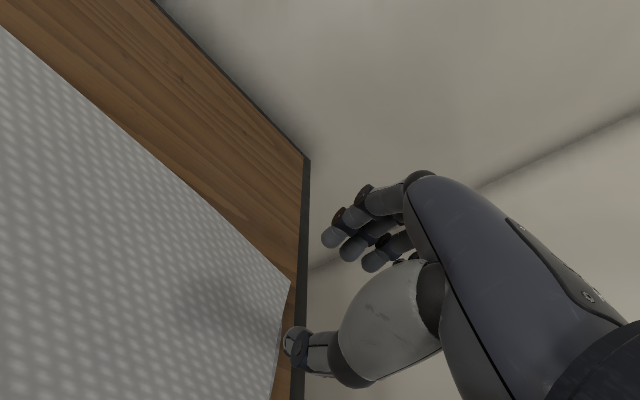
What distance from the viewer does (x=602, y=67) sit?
370 millimetres

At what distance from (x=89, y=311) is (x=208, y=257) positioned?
2.74 inches

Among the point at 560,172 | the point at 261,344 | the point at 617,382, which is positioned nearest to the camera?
the point at 617,382

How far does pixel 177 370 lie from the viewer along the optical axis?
0.490 ft

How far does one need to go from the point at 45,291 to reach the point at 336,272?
48.5 cm

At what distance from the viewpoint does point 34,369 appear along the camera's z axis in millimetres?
111

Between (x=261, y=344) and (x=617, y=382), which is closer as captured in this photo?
(x=617, y=382)

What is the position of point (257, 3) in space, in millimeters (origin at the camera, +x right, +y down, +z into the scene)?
(-64, -202, 325)

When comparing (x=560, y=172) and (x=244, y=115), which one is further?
(x=560, y=172)

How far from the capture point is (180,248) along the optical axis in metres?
0.182

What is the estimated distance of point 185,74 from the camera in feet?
0.928

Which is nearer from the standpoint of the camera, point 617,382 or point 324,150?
point 617,382

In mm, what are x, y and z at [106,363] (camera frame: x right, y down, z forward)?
(-87, 67, 129)

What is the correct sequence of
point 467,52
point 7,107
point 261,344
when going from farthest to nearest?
point 467,52 → point 261,344 → point 7,107

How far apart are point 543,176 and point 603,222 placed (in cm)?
9.9

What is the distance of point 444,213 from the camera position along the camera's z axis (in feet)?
0.345

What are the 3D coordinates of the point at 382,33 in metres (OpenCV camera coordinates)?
(0.068, -0.182, 0.344)

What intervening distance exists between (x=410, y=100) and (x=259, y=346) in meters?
0.331

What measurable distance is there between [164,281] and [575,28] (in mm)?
461

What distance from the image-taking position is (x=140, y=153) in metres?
0.192

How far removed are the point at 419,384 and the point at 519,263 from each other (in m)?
0.367

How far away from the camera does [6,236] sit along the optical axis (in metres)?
0.123

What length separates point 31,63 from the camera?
16.3 centimetres
